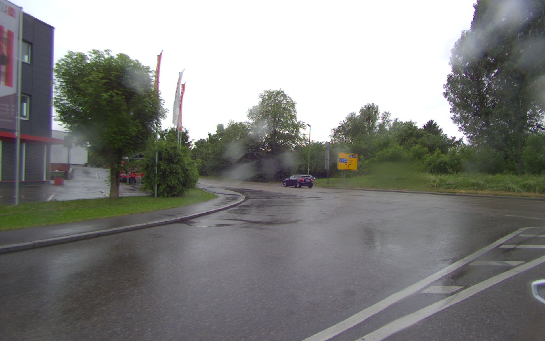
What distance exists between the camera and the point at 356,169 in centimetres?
3772

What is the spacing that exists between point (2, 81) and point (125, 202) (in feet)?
17.8

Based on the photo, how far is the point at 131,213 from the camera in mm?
8232

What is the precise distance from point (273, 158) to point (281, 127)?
5133mm

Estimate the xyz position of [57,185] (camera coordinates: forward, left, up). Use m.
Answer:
(19.20, 14.89, -0.88)

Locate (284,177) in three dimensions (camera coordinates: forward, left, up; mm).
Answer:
(52092, -1910, -854)

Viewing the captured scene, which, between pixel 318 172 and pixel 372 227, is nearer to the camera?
pixel 372 227

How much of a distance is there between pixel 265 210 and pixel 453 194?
20378 millimetres

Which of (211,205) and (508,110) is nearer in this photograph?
(211,205)

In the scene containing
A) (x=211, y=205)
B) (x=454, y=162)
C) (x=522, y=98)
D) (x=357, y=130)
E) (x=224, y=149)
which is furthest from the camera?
(x=357, y=130)

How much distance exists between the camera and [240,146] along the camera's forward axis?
1917 inches

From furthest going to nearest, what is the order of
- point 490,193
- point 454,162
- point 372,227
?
1. point 454,162
2. point 490,193
3. point 372,227

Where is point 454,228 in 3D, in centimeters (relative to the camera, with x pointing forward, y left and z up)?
(767, -495, -146)

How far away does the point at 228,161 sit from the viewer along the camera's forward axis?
5445 cm

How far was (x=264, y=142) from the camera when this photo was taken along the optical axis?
162 feet

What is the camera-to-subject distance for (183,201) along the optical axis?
11.7 meters

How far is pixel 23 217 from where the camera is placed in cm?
718

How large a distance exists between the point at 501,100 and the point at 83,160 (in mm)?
72459

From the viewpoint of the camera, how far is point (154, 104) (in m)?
12.0

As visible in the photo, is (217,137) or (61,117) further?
(217,137)

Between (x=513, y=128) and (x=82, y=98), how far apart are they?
37765 millimetres

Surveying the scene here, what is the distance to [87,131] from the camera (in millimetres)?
10549

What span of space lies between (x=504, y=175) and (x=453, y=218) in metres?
17.5
